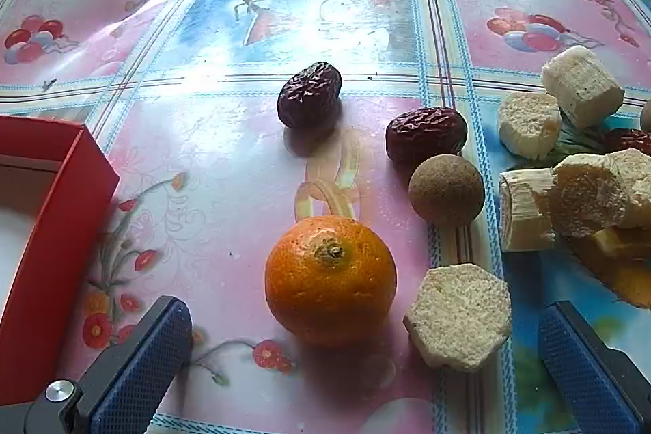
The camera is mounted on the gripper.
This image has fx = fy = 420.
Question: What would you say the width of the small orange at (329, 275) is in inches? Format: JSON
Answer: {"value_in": 1.2}

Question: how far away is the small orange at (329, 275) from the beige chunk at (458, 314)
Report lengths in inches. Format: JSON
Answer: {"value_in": 1.3}

